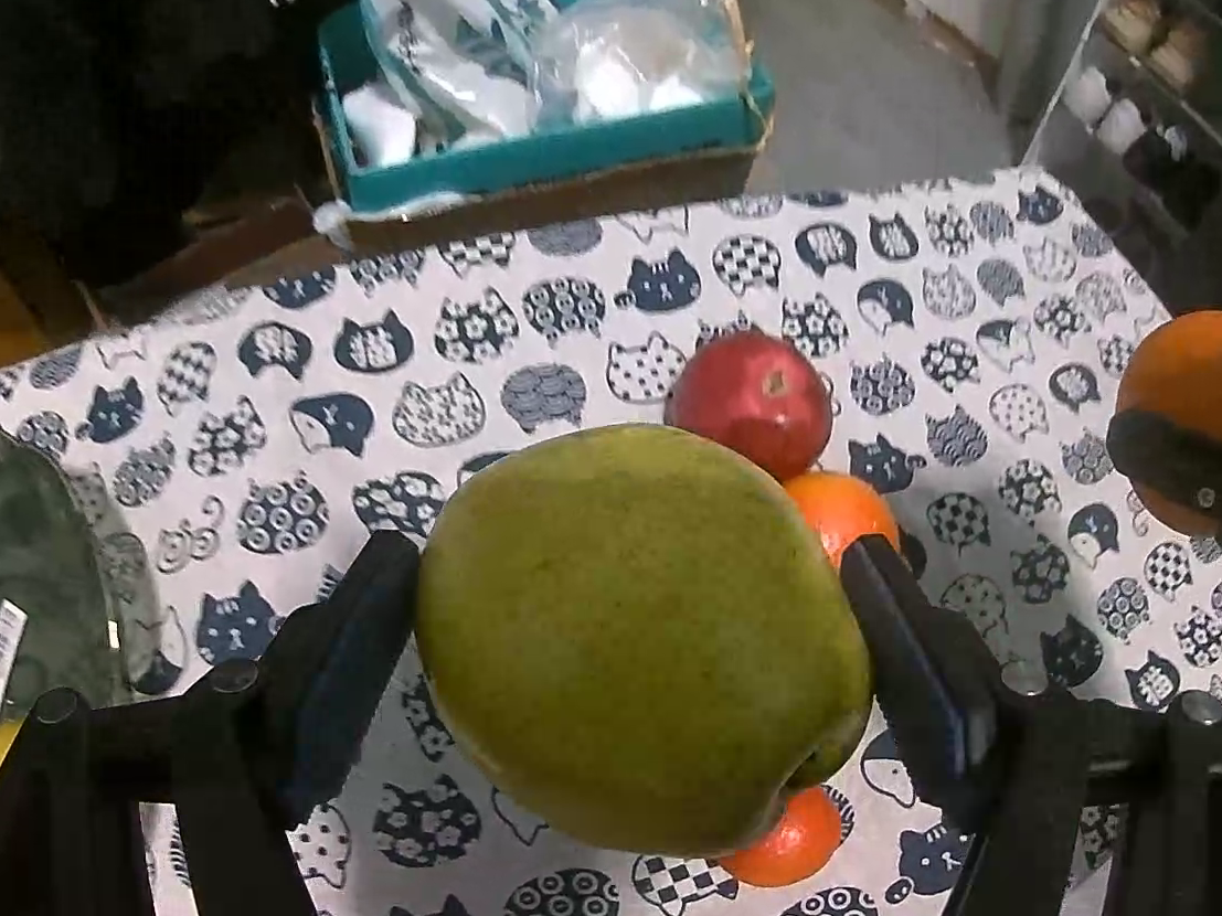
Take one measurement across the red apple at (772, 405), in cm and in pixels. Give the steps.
Actual span: about 6.7 cm
Edge pixels: (689, 363), (829, 434)
Span in pixels = sqrt((829 - 689)^2 + (434 - 363)^2) = 157 px
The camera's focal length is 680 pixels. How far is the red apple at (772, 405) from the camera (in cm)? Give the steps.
Depth = focal length * actual span / span in pixels = 680 * 6.7 / 157 = 29.0 cm
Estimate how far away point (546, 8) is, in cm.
57.5
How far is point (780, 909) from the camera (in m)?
0.182
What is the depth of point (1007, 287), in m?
0.398
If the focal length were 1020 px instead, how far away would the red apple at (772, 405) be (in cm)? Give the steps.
Depth = focal length * actual span / span in pixels = 1020 * 6.7 / 157 = 43.5 cm
